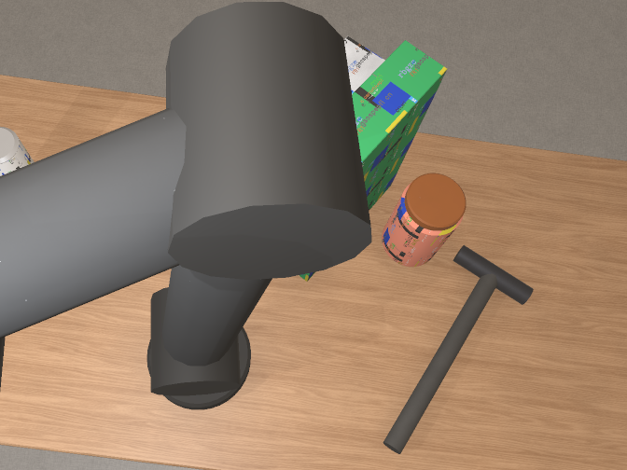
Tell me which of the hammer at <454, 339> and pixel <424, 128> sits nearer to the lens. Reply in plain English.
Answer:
The hammer at <454, 339>, I think.
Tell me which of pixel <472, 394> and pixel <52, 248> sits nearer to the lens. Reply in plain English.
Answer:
Pixel <52, 248>, I think.
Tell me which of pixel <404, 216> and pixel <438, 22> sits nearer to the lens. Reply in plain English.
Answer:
Pixel <404, 216>, I think.
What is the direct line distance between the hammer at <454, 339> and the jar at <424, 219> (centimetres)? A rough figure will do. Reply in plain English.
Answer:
They're about 18 centimeters apart.
